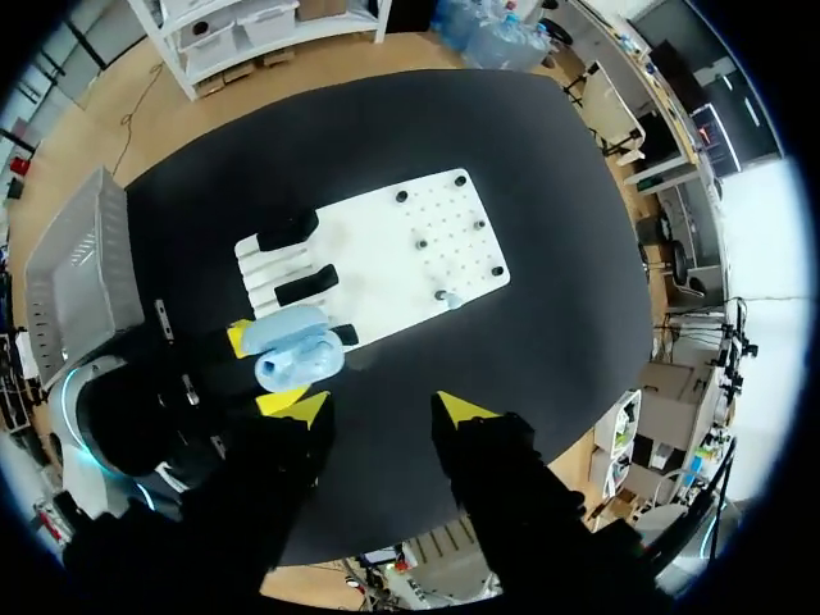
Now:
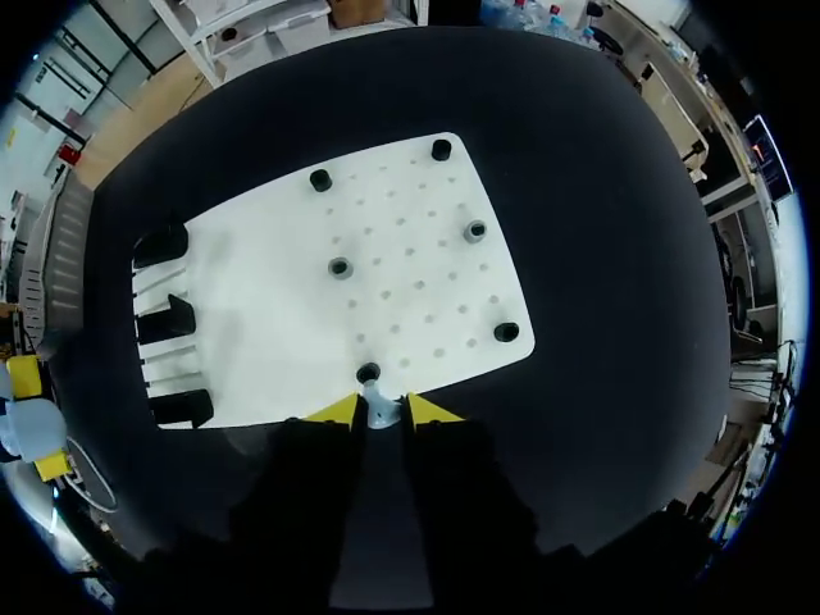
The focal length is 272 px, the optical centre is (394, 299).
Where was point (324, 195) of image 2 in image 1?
[403, 205]
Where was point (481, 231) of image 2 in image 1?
[483, 224]
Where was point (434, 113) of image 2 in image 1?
[448, 151]
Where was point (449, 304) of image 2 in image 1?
[471, 259]
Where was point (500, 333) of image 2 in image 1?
[495, 272]
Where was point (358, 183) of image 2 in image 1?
[419, 199]
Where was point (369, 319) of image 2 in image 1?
[437, 269]
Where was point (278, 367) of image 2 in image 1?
[391, 300]
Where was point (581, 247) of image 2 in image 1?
[528, 228]
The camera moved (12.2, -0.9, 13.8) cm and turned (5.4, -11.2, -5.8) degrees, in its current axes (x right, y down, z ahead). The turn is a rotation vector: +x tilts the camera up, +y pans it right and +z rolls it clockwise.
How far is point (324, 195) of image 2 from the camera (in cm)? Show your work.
In image 1: (403, 205)
Lens distortion: too large to triangulate
Depth by eye: about 15.9 cm
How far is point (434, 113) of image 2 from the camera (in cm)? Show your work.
In image 1: (448, 151)
Lens distortion: too large to triangulate
Depth by eye: about 17.1 cm
